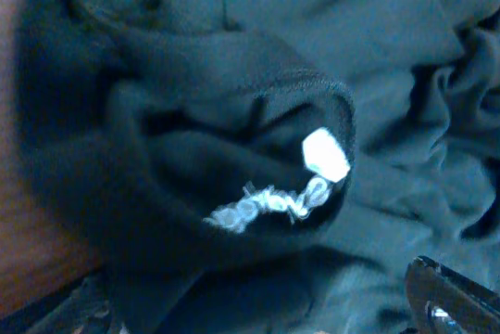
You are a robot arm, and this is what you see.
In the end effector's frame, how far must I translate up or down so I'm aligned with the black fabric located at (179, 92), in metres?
For the arm to point straight at the black fabric located at (179, 92), its up/down shift in the tool frame is 0.049 metres up.
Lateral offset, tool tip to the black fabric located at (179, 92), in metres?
Looks like 0.031 metres to the left.
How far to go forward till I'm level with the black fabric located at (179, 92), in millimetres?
The black fabric located at (179, 92) is 37 millimetres ahead.
